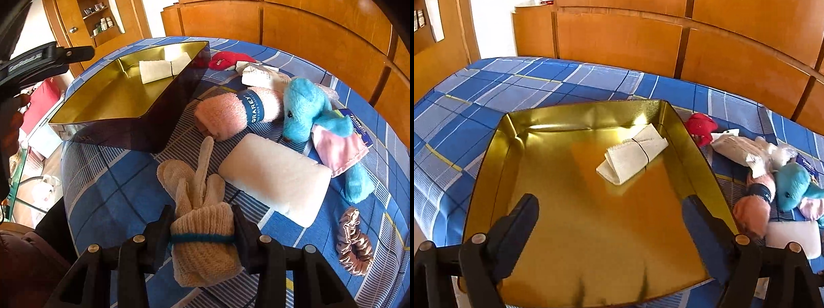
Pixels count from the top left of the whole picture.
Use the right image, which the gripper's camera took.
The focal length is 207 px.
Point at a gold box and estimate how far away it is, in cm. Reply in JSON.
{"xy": [558, 246], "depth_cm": 20.1}
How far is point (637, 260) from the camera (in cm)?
19.1
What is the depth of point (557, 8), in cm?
52.0
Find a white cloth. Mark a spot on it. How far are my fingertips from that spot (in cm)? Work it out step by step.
Where the fingertips would meet: at (609, 192), depth ~ 13.1 cm
White cloth: at (631, 154), depth ~ 27.2 cm
Ahead = object depth - fingertip depth = 27.2 - 13.1 = 14.1 cm
Right of the fingertips ~ 2.9 cm
Down from the fingertips ~ -1.3 cm
Straight-line distance = sqrt(ahead**2 + right**2 + down**2) = sqrt(14.1**2 + 2.9**2 + (-1.3)**2) = 14.5 cm
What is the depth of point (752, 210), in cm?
19.1
